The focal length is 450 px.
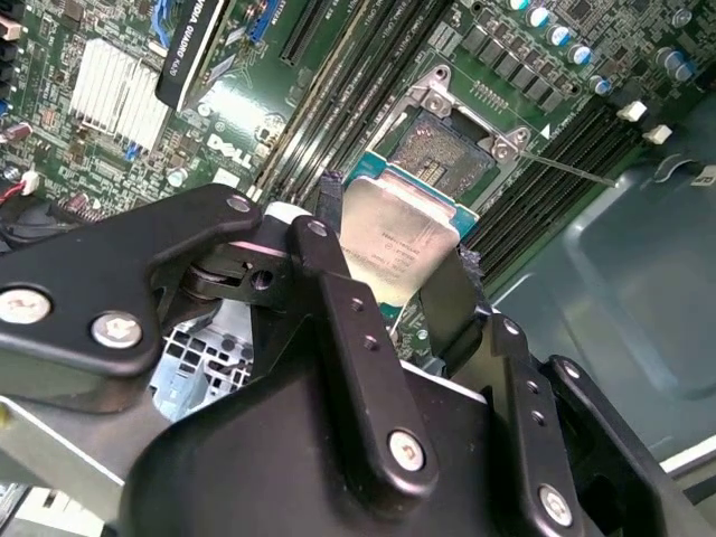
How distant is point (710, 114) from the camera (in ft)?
0.714

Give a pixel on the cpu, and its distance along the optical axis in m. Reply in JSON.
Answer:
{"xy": [397, 242], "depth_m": 0.149}

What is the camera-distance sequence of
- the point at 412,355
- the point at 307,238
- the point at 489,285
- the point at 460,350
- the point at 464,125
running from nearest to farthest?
the point at 307,238 < the point at 460,350 < the point at 464,125 < the point at 489,285 < the point at 412,355

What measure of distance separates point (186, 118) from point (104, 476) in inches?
8.65

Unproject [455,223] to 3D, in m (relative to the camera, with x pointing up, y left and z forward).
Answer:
(0.014, -0.033, 0.149)

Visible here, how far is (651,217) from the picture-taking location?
0.224m

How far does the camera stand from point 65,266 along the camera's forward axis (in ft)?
0.214

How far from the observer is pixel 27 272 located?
0.061 m

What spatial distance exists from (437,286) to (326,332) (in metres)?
0.081

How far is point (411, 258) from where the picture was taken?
153mm

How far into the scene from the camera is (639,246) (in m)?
0.222

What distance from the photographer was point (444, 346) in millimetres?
134

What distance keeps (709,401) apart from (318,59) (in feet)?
0.717

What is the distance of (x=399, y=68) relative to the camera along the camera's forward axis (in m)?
0.220

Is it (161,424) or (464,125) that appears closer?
(161,424)

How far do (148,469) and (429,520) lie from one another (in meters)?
0.038

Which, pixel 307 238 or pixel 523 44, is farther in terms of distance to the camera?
pixel 523 44

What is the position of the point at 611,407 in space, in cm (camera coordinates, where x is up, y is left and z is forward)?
(-3.4, -6.1, 10.5)
